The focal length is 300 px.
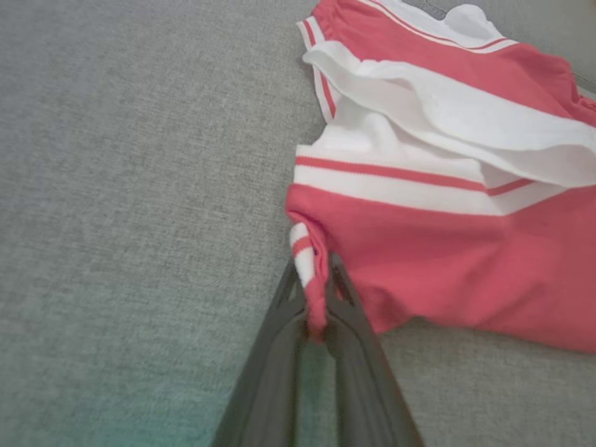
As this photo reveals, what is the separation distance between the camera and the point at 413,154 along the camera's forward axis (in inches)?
4.84

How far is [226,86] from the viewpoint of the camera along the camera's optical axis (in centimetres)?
14.1

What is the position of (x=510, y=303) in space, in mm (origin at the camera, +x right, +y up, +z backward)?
(78, -29, -104)

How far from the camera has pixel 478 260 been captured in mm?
104

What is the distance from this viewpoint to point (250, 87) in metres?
0.144

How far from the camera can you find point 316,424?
88mm

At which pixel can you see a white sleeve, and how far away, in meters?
(462, 123), 0.123 meters

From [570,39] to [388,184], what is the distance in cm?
58.0

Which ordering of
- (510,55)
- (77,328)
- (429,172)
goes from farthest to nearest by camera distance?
(510,55) → (429,172) → (77,328)

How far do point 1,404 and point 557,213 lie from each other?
0.217 m

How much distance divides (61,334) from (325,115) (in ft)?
0.423

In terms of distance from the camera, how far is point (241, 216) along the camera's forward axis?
112mm

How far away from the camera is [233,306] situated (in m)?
0.097

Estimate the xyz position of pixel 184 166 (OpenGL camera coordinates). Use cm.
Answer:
(-4.2, 2.1, -11.7)

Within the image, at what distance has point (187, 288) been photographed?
97mm

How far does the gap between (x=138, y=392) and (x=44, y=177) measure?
3.03 inches

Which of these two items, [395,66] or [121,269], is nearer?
[121,269]

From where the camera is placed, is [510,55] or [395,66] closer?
[395,66]
